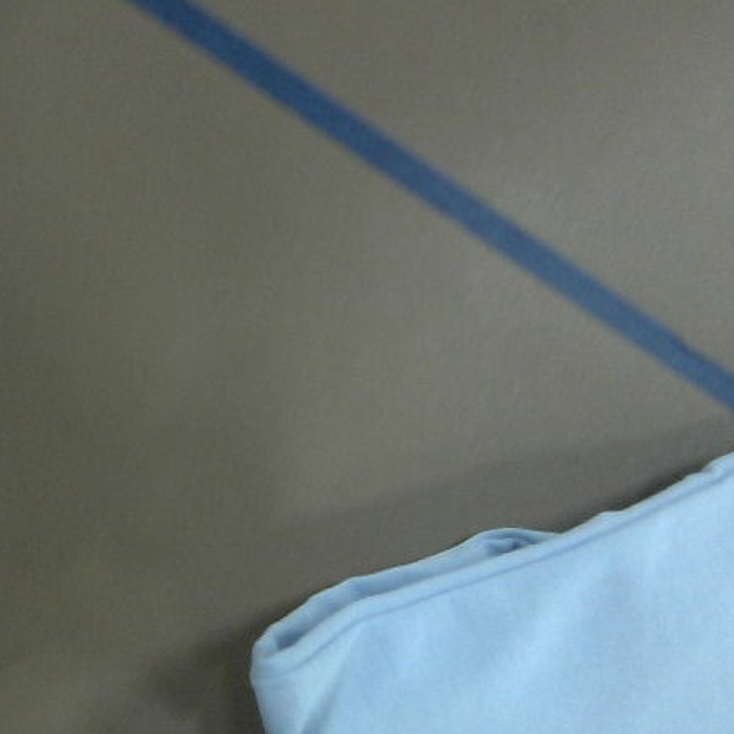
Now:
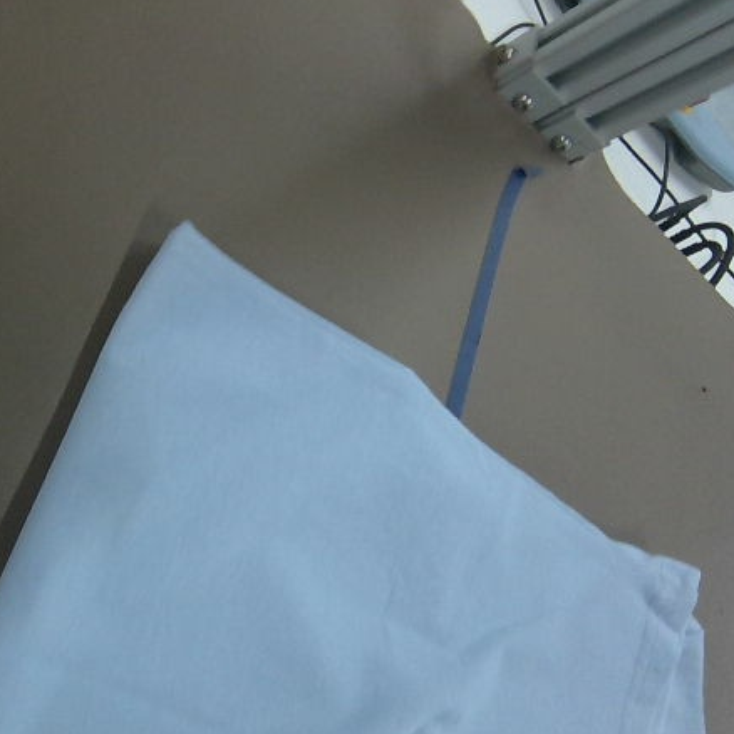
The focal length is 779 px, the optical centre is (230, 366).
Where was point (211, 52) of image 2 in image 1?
out of view
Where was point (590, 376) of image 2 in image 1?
out of view
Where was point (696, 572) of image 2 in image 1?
out of view
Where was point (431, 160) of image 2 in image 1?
out of view
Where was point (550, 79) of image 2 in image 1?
out of view
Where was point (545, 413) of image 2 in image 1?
out of view
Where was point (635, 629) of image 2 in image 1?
out of view
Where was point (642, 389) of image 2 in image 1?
out of view
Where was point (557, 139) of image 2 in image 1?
out of view
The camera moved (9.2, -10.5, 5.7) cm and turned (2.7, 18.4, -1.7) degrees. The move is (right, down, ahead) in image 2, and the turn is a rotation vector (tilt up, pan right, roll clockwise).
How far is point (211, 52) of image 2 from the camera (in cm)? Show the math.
In image 1: out of view, so can't triangulate
Estimated depth ≈ 29.5 cm
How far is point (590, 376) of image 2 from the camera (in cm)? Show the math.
In image 1: out of view, so can't triangulate
Estimated depth ≈ 39.1 cm
